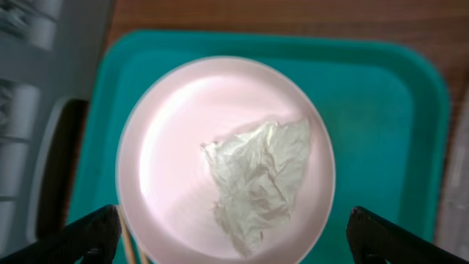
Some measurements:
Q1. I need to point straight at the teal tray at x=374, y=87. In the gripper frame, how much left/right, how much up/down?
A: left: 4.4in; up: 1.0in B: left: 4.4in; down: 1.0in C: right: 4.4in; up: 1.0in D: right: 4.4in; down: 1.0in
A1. C

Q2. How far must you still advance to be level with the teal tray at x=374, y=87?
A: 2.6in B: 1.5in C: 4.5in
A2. C

